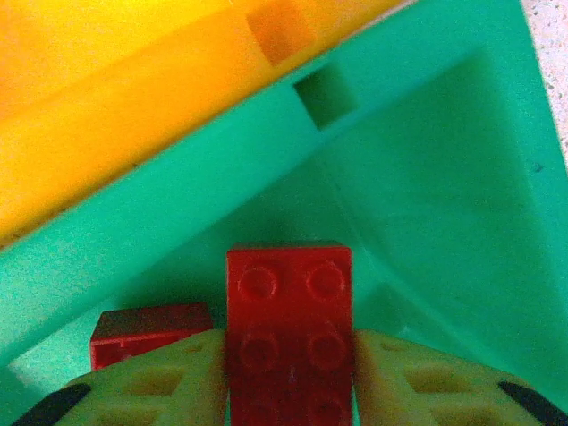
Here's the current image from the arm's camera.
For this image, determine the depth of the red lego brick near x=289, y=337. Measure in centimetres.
Approximately 8.4 centimetres.
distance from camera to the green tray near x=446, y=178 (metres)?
Approximately 0.073 metres.
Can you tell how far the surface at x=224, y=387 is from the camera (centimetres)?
Approximately 8.5 centimetres.
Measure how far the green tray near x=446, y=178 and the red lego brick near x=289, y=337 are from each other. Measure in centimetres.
Approximately 5.1 centimetres.
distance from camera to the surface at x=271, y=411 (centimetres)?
Approximately 8.3 centimetres.
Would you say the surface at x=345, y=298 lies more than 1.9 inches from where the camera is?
Yes.
